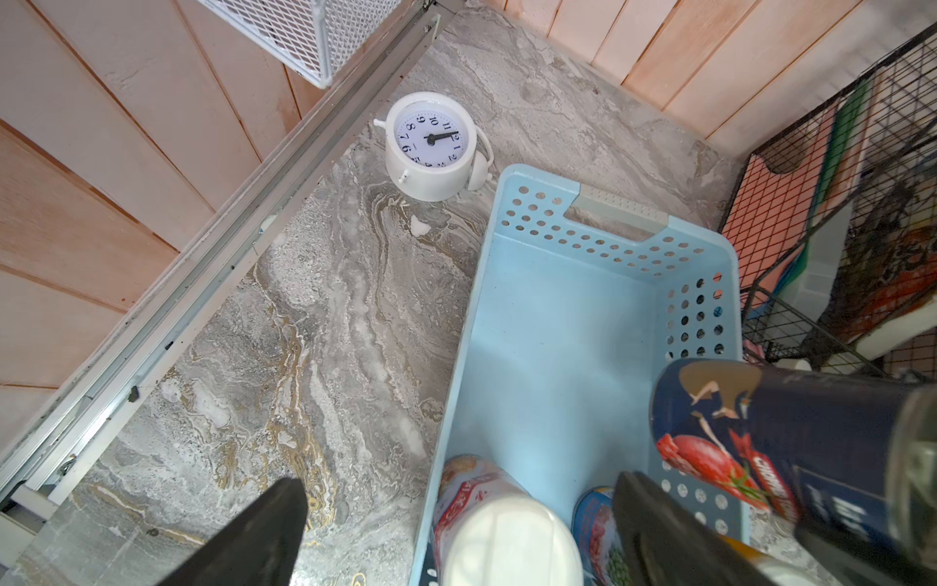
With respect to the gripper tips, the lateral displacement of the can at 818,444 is 14 cm right.
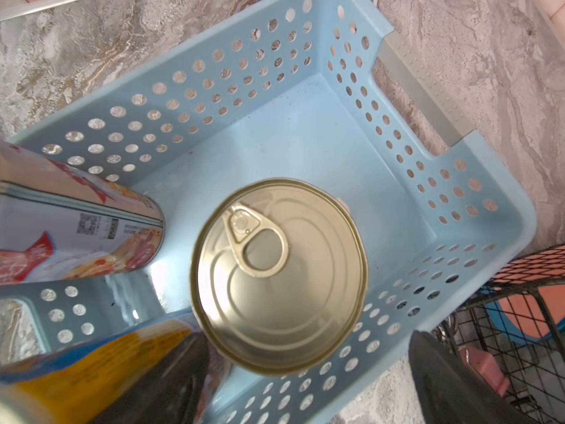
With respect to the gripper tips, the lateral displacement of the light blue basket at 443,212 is 11 cm right.
